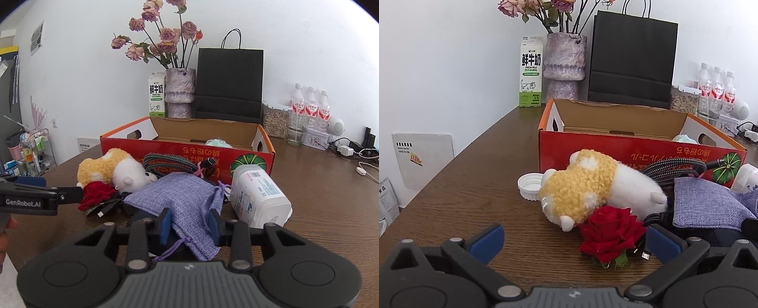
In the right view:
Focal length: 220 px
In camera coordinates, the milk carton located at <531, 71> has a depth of 68 centimeters.
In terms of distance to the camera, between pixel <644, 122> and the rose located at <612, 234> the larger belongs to pixel <644, 122>.
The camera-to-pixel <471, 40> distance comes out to 73 centimeters.
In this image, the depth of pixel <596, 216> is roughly 19 centimeters.
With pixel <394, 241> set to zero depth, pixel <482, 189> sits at 10 centimeters.
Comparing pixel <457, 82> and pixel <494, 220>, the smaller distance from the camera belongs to pixel <494, 220>.
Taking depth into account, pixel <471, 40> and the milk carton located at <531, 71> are 32 centimeters apart.
